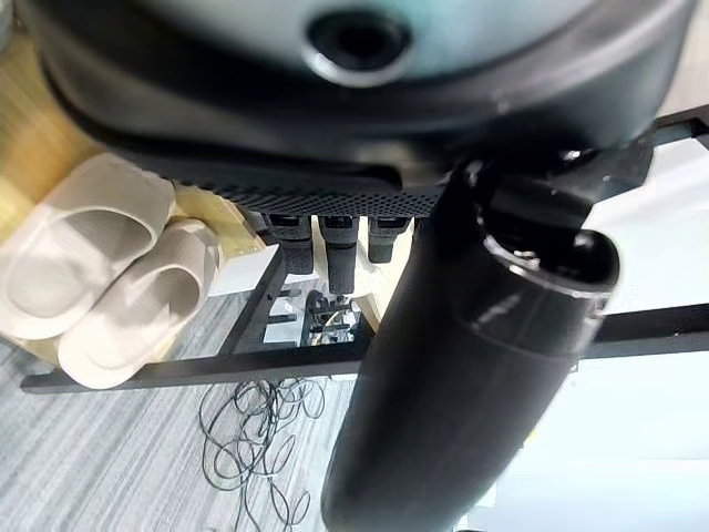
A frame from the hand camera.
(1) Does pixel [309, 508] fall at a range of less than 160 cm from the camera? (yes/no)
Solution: Yes
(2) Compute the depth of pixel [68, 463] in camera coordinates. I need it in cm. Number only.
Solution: 56.8
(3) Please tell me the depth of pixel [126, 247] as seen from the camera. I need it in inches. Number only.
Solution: 15.7
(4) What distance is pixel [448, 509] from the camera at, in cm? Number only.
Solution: 6.7
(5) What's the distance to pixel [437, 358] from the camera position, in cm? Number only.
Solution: 5.5
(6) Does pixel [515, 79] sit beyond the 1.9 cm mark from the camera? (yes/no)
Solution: Yes
